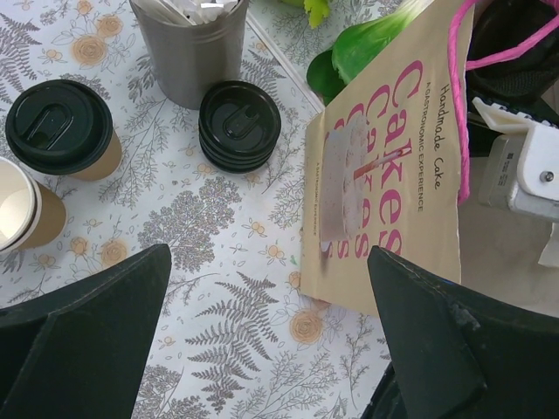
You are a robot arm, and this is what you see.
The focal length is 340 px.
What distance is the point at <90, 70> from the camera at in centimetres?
41.2
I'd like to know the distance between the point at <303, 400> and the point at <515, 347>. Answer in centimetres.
38.8
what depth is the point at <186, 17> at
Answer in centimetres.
26.7
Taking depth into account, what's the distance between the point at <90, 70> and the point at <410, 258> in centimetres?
42.0
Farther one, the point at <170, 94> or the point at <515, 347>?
point at <170, 94>
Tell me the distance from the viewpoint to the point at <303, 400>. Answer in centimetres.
39.7
